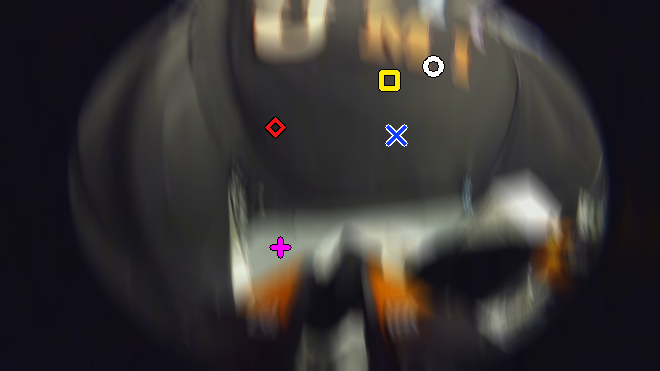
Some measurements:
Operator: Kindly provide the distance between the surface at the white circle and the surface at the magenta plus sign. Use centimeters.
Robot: about 123.4 centimeters
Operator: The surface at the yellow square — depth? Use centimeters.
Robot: about 57.7 centimeters
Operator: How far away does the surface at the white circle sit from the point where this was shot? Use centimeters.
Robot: about 50.5 centimeters
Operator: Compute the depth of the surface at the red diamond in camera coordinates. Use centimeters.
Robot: about 70.5 centimeters
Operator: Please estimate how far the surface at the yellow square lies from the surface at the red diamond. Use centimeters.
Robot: about 52.3 centimeters
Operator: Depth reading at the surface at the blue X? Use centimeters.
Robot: about 74.0 centimeters
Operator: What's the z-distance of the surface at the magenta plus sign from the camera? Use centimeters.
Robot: about 88.4 centimeters
